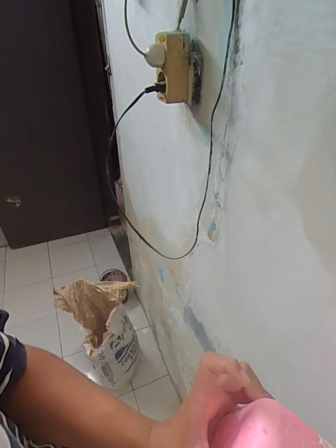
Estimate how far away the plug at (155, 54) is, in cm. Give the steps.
Endpoints: (155, 43), (155, 68)
Actual size ≈ 4.3 cm
Size in pixels = 68 - 43 = 25 px
Focal length ≈ 280 px
Distance from the camera = focal length · actual size / size in pixels = 280 · 4.3 / 25 = 48.2 cm
